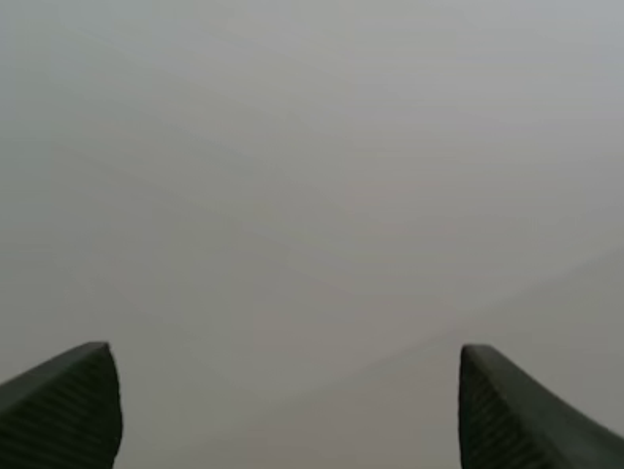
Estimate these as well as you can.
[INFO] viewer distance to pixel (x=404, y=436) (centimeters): 53
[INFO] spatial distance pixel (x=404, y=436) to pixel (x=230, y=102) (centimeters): 31
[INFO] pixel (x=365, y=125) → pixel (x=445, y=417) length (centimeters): 26
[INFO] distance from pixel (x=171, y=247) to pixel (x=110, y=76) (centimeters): 13
